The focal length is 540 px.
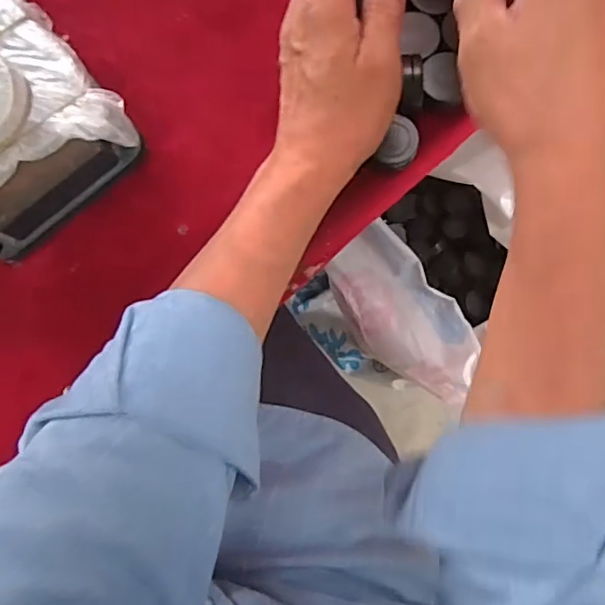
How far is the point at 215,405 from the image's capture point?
0.844 ft

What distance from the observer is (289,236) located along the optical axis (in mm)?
284

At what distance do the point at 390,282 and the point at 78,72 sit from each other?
37.9 centimetres

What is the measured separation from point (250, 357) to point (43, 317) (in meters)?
0.160

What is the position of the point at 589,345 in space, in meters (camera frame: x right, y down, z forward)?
(0.126, 0.019, 0.222)

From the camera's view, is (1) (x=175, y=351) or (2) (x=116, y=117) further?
(2) (x=116, y=117)

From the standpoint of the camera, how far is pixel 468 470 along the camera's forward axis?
251 millimetres

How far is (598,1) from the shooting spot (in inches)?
7.72

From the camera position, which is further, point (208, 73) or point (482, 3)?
point (208, 73)

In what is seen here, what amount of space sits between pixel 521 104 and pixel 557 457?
0.149 metres

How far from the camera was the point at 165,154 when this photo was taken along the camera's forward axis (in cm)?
35.4

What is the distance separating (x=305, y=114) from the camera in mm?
286

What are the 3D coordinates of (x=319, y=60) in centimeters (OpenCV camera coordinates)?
(1.0, -12.5, 27.6)

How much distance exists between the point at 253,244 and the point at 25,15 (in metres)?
0.211

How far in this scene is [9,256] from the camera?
35.4 centimetres

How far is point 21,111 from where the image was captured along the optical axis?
0.321m

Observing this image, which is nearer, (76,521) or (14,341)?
(76,521)

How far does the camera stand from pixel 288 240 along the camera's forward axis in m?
0.284

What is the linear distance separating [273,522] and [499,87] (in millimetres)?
366

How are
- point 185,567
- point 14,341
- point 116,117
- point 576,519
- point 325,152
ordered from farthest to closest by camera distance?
1. point 14,341
2. point 116,117
3. point 325,152
4. point 185,567
5. point 576,519

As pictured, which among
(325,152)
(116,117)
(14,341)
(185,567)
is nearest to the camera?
(185,567)

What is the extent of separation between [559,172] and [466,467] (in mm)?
142

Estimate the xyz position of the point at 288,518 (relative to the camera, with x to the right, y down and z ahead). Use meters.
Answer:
(-0.009, 0.174, 0.445)
